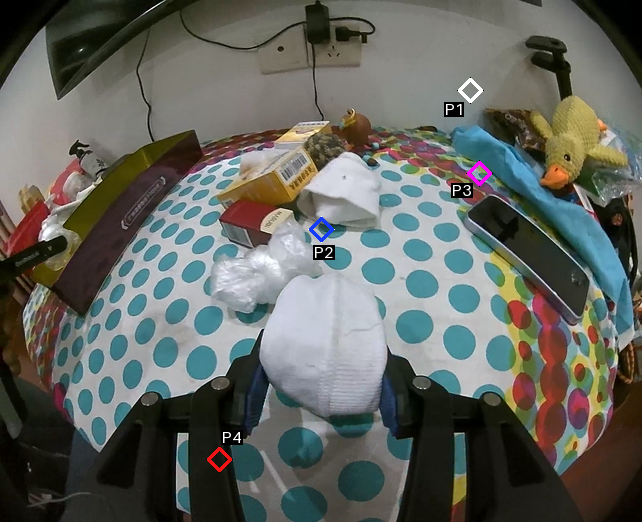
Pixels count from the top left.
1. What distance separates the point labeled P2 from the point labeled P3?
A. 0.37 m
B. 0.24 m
B.
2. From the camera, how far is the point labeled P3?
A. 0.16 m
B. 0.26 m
B.
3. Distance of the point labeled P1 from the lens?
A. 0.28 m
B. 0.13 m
A.
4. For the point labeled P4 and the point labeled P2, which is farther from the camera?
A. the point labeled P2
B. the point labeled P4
A.
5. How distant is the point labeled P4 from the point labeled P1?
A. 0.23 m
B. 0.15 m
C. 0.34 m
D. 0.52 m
D.
